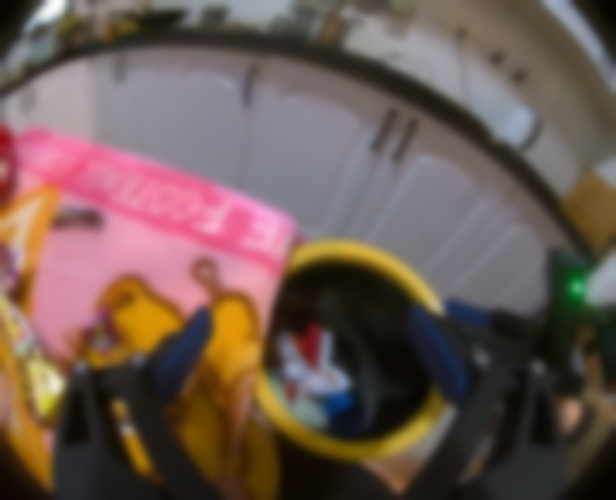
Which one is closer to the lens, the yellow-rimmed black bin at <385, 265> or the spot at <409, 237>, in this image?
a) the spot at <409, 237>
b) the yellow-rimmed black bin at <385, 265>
b)
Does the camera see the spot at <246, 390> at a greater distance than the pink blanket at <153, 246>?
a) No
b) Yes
a)
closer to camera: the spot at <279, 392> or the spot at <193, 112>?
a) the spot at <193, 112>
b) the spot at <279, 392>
b)
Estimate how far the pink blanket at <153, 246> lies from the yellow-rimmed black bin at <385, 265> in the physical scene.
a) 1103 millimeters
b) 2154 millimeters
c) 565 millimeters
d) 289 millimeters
d)
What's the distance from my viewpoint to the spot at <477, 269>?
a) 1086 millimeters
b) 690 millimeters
b)
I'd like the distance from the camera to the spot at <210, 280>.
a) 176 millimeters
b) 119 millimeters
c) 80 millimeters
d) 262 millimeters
a)
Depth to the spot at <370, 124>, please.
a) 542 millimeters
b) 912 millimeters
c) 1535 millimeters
a)
